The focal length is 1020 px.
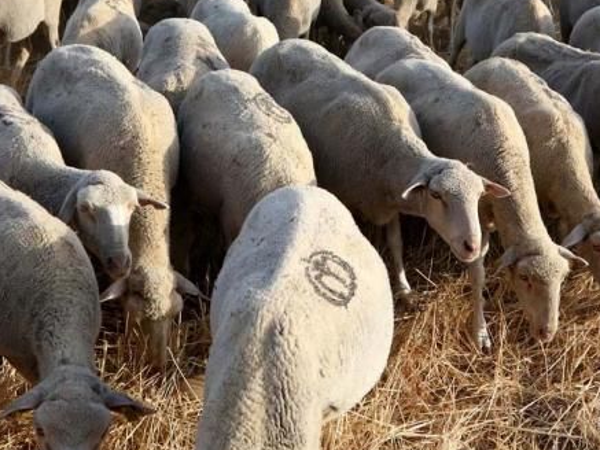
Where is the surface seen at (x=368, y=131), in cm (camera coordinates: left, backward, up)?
(-41, -614, 57)

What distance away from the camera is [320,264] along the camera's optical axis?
4378mm

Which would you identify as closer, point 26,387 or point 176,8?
point 26,387

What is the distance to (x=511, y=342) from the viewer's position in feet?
19.6

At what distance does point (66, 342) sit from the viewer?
14.4 ft

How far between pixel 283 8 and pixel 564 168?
388 centimetres

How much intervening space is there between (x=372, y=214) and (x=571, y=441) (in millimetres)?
1736

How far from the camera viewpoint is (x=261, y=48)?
8.07 m

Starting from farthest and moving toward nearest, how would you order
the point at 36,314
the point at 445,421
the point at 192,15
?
the point at 192,15
the point at 445,421
the point at 36,314

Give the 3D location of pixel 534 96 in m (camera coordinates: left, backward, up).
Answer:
(-1.55, -6.75, 0.86)

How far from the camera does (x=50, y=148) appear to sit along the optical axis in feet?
19.0

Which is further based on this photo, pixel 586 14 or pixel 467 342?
pixel 586 14

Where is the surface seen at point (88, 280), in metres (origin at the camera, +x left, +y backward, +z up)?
(0.98, -4.68, -0.25)

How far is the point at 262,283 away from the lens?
164 inches

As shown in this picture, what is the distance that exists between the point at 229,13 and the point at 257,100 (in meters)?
2.64

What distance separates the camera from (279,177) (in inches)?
221

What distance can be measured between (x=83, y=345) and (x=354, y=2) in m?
7.04

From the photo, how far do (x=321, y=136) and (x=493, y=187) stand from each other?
1267mm

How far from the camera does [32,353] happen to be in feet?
14.8

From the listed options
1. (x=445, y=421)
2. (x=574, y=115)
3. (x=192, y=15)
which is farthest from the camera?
(x=192, y=15)

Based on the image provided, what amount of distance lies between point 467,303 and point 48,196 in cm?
256

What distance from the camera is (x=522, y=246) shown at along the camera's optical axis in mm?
5800
